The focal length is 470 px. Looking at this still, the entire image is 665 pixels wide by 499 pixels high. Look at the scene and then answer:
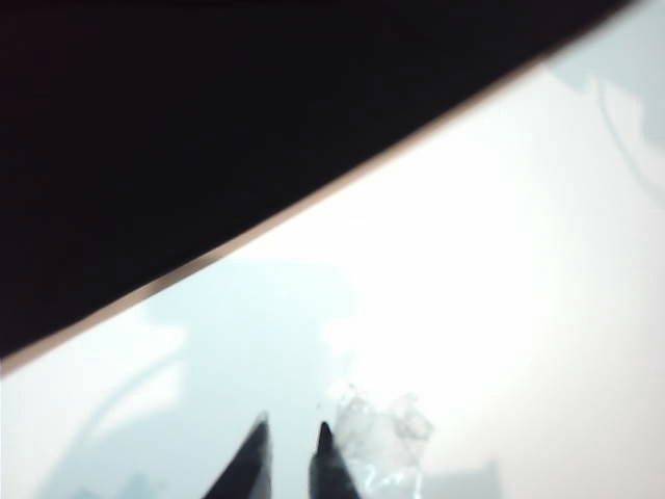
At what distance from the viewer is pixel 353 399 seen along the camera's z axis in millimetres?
192

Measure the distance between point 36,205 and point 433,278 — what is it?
17.0 cm

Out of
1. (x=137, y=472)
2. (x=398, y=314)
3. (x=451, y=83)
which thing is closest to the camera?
(x=137, y=472)

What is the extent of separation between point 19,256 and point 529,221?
23.0 centimetres

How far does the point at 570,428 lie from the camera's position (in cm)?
21.1

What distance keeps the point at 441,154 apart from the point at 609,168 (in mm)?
104

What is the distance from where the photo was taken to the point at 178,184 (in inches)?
8.11

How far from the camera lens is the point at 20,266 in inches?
7.05

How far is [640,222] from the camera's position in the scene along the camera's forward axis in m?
0.263

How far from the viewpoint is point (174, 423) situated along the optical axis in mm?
174

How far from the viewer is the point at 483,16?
0.288 meters

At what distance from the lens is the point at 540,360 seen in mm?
219

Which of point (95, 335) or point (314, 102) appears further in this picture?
point (314, 102)

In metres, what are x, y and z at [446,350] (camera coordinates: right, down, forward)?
(0.047, 0.045, 0.210)

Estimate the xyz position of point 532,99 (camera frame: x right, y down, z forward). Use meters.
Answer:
(0.111, -0.088, 0.277)

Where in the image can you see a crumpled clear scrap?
(382, 428)

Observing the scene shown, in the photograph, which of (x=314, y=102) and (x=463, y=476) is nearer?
(x=463, y=476)

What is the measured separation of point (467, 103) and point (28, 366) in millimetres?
239
